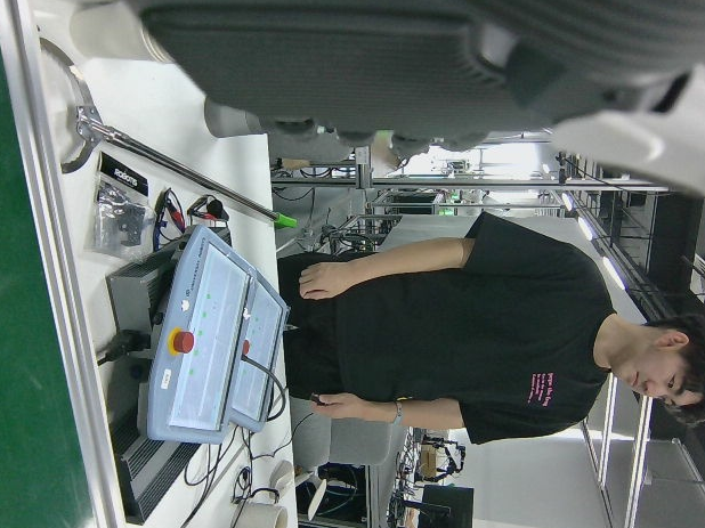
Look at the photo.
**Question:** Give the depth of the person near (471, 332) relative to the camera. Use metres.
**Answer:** 1.174 metres.

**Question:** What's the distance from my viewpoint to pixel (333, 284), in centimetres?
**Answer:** 117.1 centimetres.

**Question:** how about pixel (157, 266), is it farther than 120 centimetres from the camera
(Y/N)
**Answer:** N.

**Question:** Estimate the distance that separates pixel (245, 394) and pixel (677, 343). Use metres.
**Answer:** 0.862 metres.

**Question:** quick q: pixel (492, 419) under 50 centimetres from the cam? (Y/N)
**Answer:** N.

